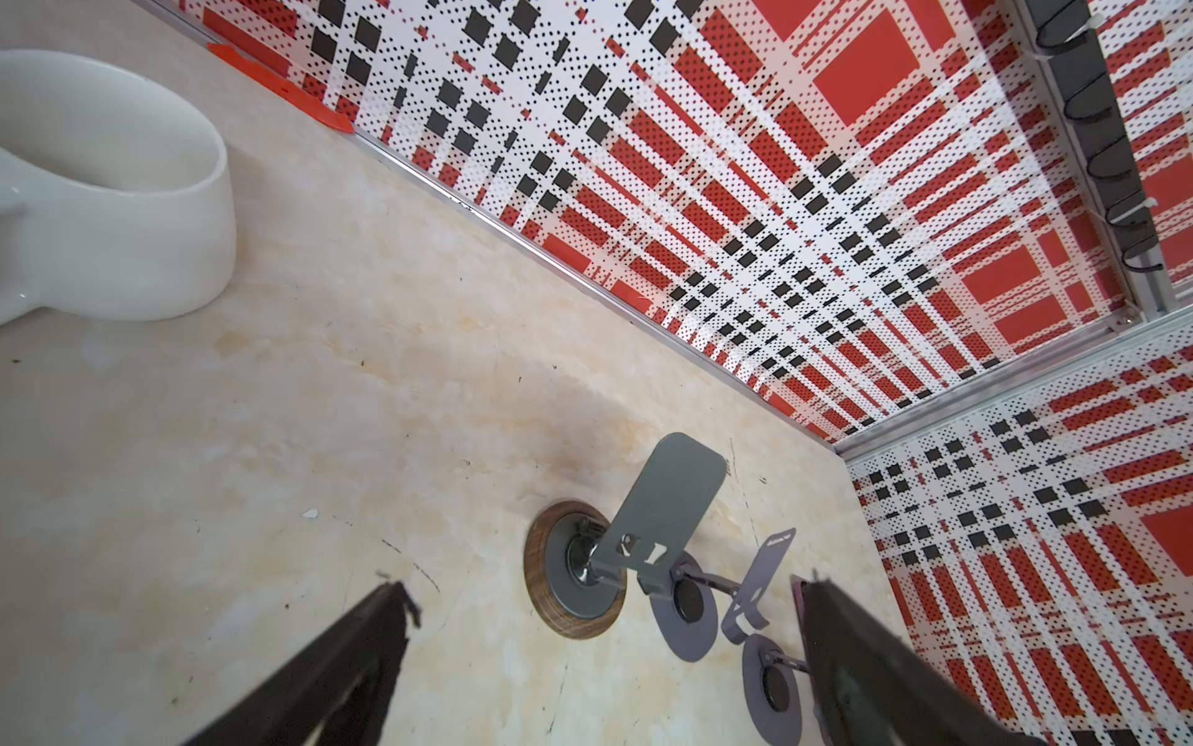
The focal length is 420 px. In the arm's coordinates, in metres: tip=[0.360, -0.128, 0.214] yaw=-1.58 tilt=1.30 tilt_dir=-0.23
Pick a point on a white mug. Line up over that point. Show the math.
White mug: pixel (118, 224)
Going straight down, the gripper lands at: (355, 708)
Error right in the picture: about -0.175 m
Error up in the picture: about 0.141 m
Picture right, in the arm's axes = (cos(yaw), sin(yaw)) = (cos(-1.58), sin(-1.58)) = (-0.009, -1.000)
Picture up, in the arm's axes = (-sin(yaw), cos(yaw)) = (1.000, -0.009)
Move = error right * picture right + error up * picture up = -0.175 * (-0.009, -1.000) + 0.141 * (1.000, -0.009) = (0.143, 0.174) m
New position = tip + move = (0.360, -0.128) + (0.143, 0.174) = (0.503, 0.046) m
Length of the move = sqrt(0.143^2 + 0.174^2) = 0.225 m
Lined up to begin with (within 0.02 m)? 0.225 >= 0.02, so no
